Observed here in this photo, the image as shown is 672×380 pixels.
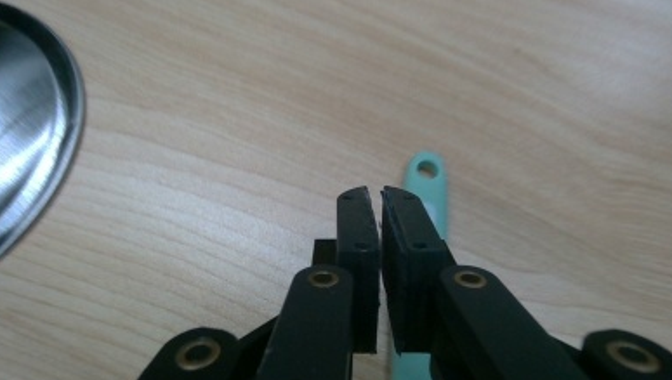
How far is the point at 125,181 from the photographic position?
0.144 metres

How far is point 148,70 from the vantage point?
0.164 meters

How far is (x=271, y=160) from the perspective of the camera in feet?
0.487

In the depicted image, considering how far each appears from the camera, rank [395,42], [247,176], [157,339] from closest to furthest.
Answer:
[157,339]
[247,176]
[395,42]

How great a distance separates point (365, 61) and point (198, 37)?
76 millimetres

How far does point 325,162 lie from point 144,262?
74mm

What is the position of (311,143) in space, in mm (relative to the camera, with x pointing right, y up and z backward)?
(-10, 19, -151)

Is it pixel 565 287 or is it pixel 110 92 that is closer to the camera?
pixel 565 287

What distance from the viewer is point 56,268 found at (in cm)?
13.2

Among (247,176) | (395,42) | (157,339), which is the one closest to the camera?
(157,339)

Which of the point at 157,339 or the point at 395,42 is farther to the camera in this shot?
the point at 395,42

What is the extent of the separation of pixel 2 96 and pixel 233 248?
0.118m

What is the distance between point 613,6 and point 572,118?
0.241 feet

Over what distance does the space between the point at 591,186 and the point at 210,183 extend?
0.485 ft

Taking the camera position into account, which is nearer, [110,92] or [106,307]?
[106,307]

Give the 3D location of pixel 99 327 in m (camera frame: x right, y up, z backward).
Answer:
(-0.078, -0.045, -0.125)

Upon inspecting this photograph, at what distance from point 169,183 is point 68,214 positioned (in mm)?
37

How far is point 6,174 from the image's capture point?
144mm

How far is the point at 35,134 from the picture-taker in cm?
15.0

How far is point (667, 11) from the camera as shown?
0.180 m

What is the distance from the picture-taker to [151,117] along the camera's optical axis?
0.155m

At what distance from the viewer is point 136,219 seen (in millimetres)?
139

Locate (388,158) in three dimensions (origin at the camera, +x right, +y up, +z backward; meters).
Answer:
(0.021, 0.012, -0.149)
